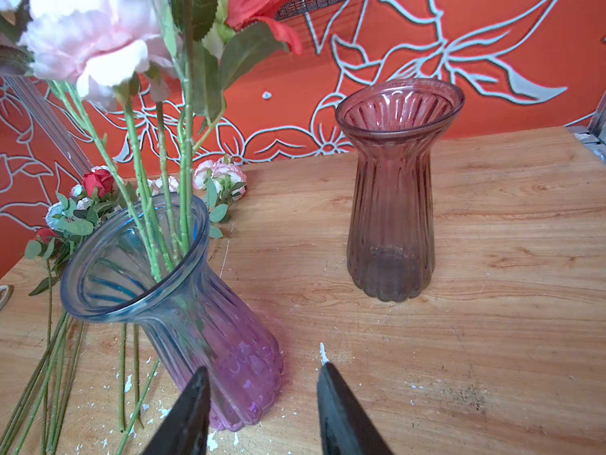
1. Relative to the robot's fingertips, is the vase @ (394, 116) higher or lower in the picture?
higher
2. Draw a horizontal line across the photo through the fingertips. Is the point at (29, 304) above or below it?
above
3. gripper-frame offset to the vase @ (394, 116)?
right: 124 millimeters, up: 57 millimeters, forward: 222 millimeters
